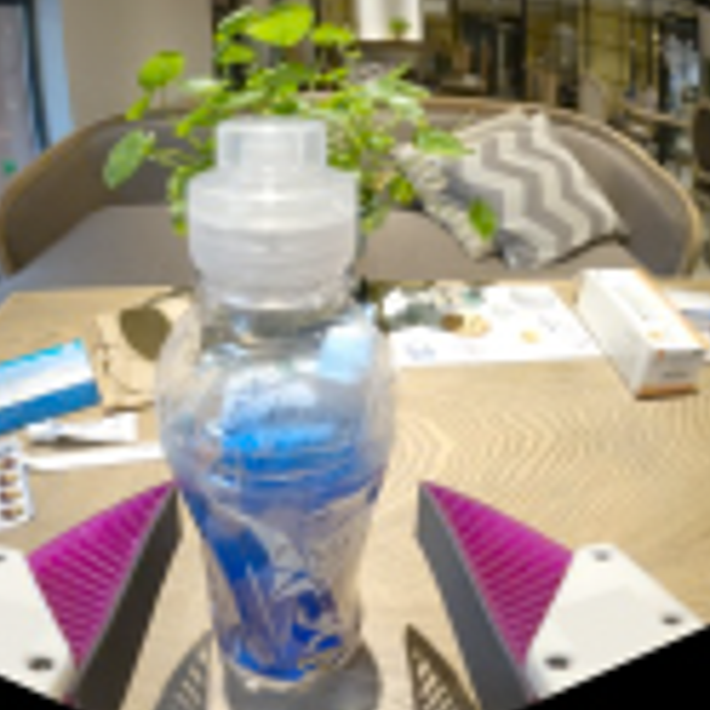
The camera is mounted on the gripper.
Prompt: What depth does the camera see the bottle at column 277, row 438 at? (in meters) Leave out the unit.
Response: 0.12

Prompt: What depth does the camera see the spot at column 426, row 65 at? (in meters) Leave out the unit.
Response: 4.56

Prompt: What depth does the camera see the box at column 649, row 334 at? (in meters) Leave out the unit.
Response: 0.39

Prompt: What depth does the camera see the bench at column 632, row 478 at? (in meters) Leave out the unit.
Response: 0.32

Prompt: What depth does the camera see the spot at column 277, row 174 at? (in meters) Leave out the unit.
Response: 0.10

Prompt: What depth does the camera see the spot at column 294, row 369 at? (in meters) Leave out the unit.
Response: 0.12

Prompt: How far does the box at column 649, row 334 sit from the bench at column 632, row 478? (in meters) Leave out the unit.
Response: 0.14

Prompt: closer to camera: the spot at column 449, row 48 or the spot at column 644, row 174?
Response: spot at column 644, row 174

